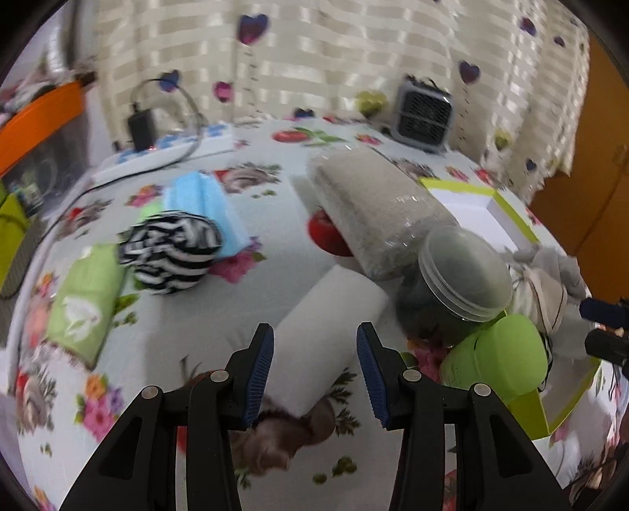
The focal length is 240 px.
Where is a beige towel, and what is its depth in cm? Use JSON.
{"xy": [383, 213], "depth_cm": 15.4}
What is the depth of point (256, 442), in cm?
10.8
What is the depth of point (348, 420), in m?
0.121
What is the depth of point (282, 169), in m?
0.290
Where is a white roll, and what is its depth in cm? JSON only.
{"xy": [315, 339], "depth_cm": 13.6}
